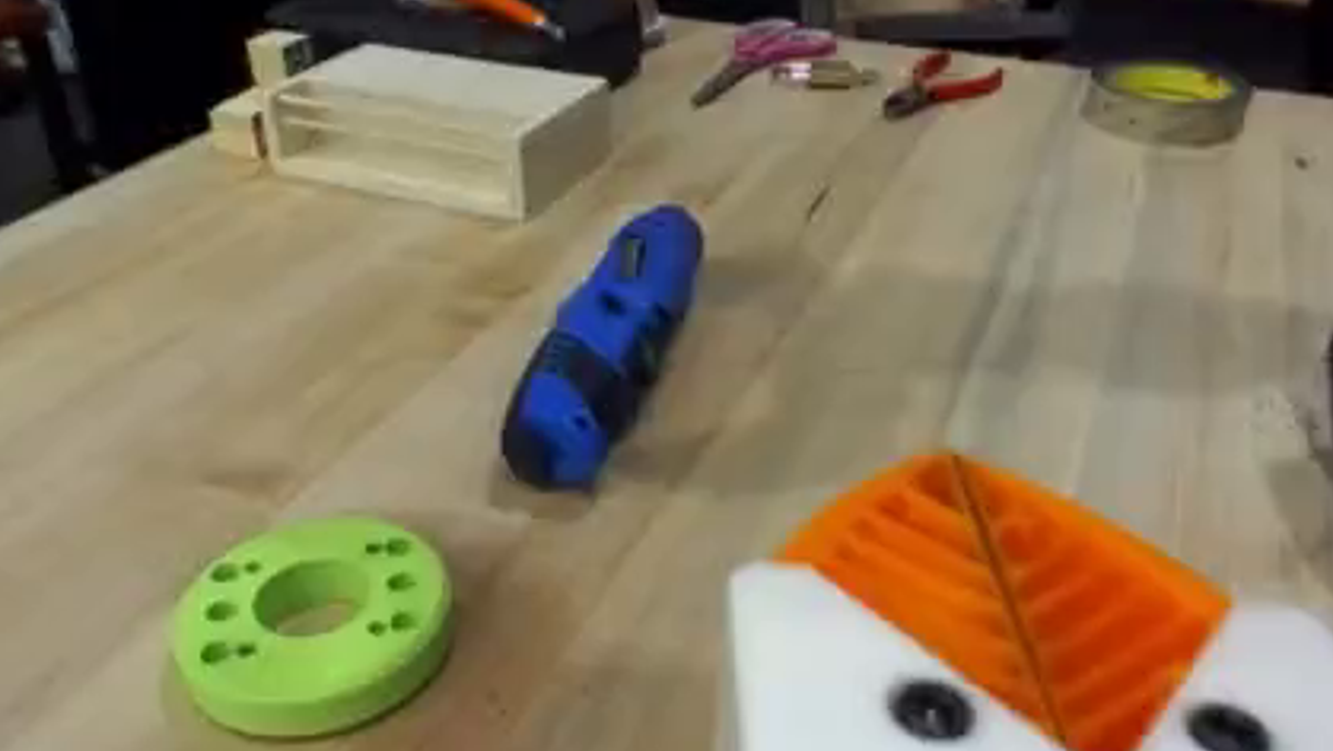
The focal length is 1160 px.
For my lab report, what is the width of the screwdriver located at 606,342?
roughly 50 millimeters
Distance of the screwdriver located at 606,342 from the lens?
I'd estimate 483 millimeters.
